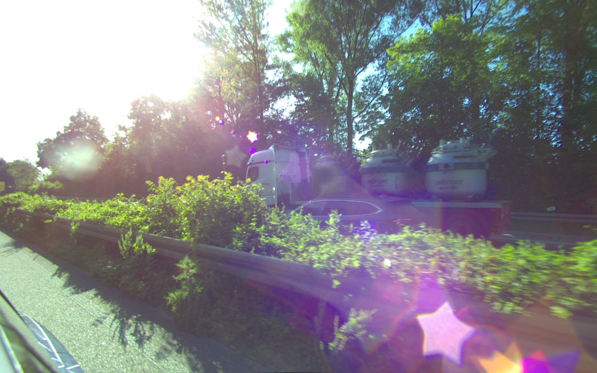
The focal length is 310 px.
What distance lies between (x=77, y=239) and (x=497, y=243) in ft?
33.1

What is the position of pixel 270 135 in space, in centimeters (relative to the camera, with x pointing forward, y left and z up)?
(3622, 269, 563)

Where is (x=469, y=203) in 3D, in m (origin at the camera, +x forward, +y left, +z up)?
(5.96, -3.37, -0.33)

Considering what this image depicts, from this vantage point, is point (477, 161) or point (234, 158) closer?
point (477, 161)

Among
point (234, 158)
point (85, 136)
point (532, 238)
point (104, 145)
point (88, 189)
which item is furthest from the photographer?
point (85, 136)

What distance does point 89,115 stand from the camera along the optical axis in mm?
64532

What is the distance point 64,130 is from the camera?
201 feet

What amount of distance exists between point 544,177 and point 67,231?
1348 centimetres

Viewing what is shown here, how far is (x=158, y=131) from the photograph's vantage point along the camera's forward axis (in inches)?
1581

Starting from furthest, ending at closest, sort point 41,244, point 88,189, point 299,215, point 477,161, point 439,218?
point 88,189, point 477,161, point 41,244, point 439,218, point 299,215

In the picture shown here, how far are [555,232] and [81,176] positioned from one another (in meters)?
66.7

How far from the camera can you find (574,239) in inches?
305

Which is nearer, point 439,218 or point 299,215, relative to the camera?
point 299,215

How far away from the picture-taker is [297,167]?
44.1 ft

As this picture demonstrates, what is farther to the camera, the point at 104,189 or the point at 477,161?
the point at 104,189

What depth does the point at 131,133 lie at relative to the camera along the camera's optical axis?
38.9 metres

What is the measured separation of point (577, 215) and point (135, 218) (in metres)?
10.5

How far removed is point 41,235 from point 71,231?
112 inches

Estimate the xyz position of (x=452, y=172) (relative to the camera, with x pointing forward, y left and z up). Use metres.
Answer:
(10.23, -5.22, 0.41)

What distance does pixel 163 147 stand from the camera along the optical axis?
36.6 m

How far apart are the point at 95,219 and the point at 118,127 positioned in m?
44.6

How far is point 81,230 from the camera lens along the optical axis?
7504mm

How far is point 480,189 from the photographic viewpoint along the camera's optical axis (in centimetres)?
953
